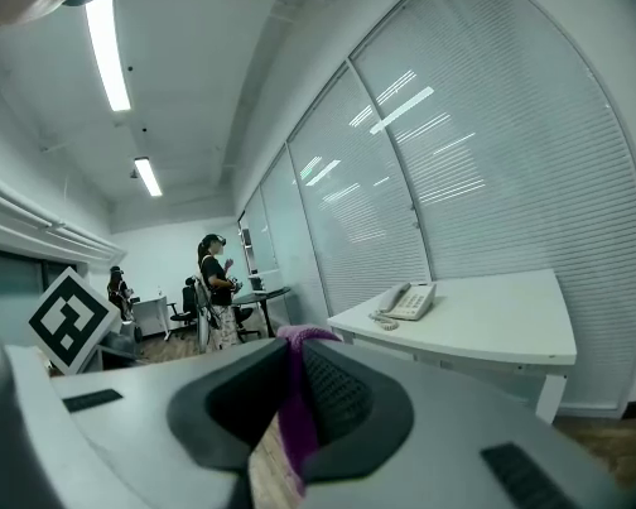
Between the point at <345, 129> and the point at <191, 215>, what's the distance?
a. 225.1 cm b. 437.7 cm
b. 437.7 cm
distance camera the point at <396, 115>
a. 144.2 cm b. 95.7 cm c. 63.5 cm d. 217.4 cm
b. 95.7 cm
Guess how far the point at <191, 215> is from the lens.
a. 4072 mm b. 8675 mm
a. 4072 mm
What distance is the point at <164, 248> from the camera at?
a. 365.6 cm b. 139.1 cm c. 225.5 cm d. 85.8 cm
a. 365.6 cm
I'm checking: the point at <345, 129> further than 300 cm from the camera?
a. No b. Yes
a. No
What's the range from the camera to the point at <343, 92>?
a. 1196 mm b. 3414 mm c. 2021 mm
a. 1196 mm
